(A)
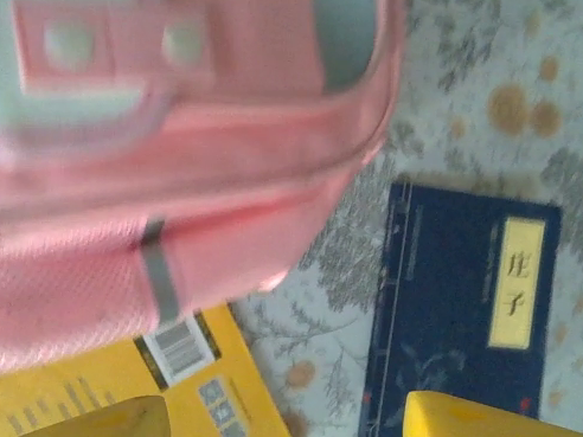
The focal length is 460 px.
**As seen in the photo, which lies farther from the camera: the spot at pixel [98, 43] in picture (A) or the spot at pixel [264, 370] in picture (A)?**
The spot at pixel [264, 370] in picture (A)

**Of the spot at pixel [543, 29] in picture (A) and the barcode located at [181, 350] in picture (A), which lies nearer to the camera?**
The barcode located at [181, 350] in picture (A)

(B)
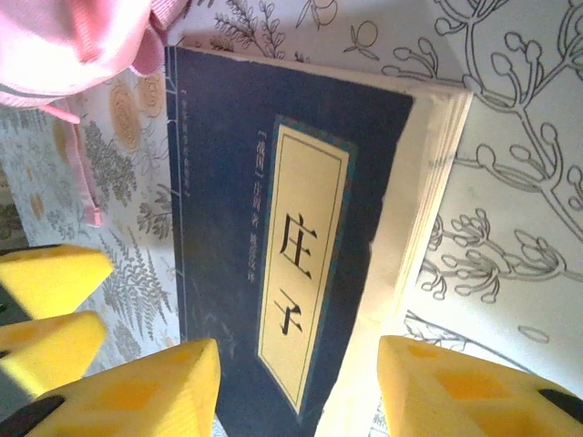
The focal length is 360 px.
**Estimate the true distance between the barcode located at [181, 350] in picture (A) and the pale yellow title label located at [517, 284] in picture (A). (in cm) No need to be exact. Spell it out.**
Twenty-four centimetres

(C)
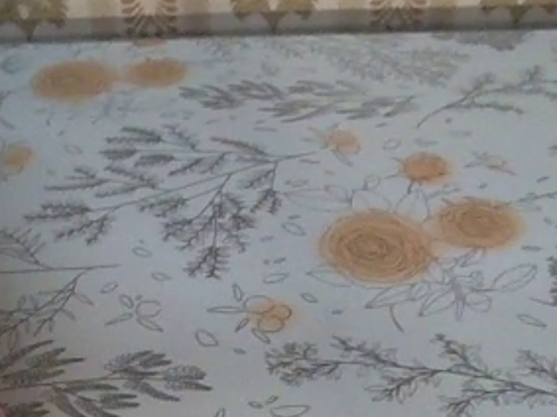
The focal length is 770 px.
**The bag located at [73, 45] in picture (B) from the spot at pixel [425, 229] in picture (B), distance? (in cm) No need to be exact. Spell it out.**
Thirteen centimetres

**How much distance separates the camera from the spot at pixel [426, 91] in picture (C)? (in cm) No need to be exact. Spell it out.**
Thirty-seven centimetres

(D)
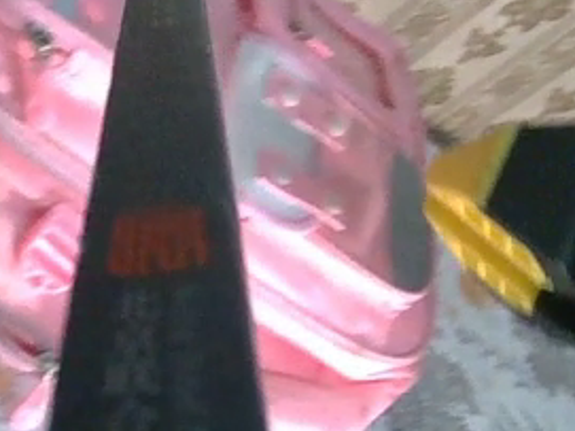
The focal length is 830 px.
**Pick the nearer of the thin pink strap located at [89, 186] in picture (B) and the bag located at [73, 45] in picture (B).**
The bag

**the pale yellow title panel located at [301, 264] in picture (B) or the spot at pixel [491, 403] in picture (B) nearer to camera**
The spot at pixel [491, 403] in picture (B)

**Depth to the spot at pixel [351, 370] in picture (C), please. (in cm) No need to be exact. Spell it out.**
Twenty-three centimetres

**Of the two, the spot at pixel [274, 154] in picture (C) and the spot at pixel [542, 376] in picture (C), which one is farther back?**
The spot at pixel [274, 154] in picture (C)

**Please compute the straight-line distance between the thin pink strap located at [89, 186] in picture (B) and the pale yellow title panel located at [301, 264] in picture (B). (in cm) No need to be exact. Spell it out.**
Twenty-six centimetres

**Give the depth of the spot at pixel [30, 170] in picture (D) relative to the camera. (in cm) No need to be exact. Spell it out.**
Thirty-five centimetres

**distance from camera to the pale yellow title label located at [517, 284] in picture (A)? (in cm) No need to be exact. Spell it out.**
Thirty-three centimetres

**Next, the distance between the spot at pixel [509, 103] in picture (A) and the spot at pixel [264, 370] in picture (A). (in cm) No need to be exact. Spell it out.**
Twenty-seven centimetres

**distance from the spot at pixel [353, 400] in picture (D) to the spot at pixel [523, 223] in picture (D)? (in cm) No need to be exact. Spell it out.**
Nineteen centimetres

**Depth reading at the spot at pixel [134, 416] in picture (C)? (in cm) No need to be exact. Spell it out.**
Twenty-two centimetres

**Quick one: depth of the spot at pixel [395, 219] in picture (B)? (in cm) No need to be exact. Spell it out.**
Eight centimetres

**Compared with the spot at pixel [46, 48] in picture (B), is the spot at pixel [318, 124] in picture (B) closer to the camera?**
Yep

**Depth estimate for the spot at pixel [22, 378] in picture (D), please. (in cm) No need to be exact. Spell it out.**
Thirty-nine centimetres

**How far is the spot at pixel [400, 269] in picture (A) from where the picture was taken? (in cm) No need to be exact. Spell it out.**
Thirty-two centimetres

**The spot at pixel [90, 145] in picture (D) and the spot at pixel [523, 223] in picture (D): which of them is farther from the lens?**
The spot at pixel [90, 145] in picture (D)

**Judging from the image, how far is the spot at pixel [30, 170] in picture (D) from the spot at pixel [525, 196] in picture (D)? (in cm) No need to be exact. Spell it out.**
Twenty centimetres

